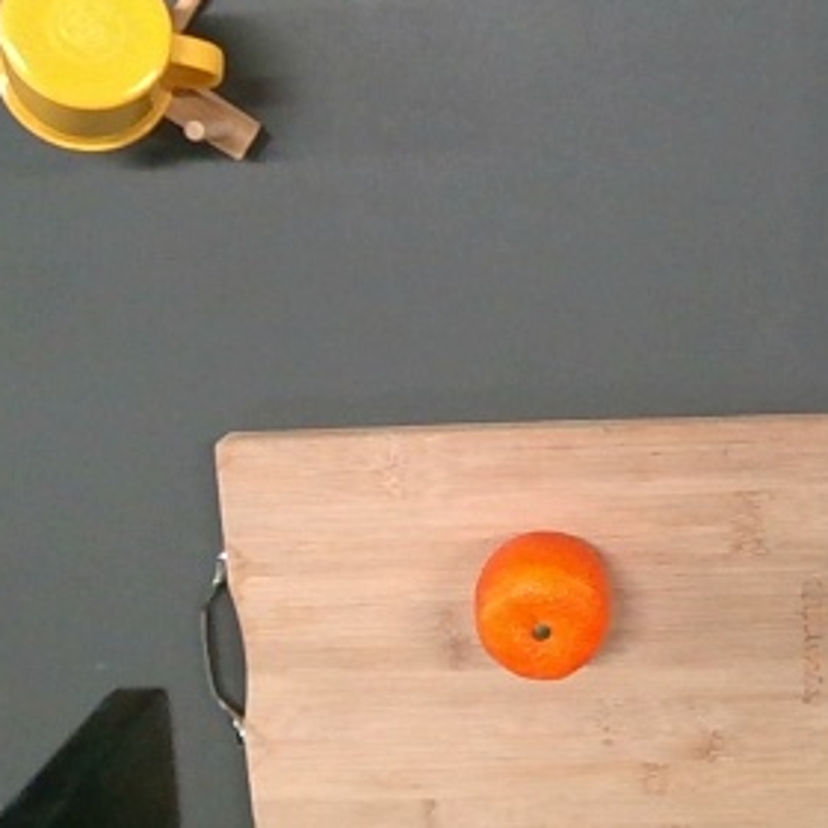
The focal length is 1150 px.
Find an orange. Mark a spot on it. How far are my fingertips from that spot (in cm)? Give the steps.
Where the fingertips would meet: pixel (513, 759), depth ~ 16.4 cm
Orange: pixel (539, 601), depth ~ 53.5 cm
Ahead = object depth - fingertip depth = 53.5 - 16.4 = 37.1 cm
Right of the fingertips ~ -1.1 cm
Down from the fingertips ~ 6.6 cm
Distance = sqrt(ahead**2 + right**2 + down**2) = sqrt(37.1**2 + (-1.1)**2 + 6.6**2) = 37.7 cm
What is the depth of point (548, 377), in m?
0.590
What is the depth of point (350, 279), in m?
0.585
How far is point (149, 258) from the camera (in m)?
0.585
